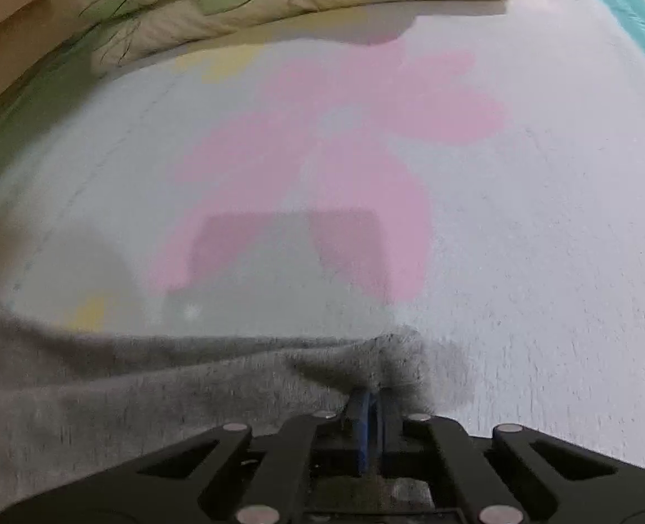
1. Need to know the nearer one: the spot at (163, 480) or the spot at (436, 315).
The spot at (163, 480) is closer.
2. What's the depth of the bed sheet at pixel (565, 244) in this frame? Answer in inches.
Around 7.6 inches.
3. What's the z-distance of the spot at (397, 83) from the camera? Answer in inches.
It's roughly 12.8 inches from the lens.
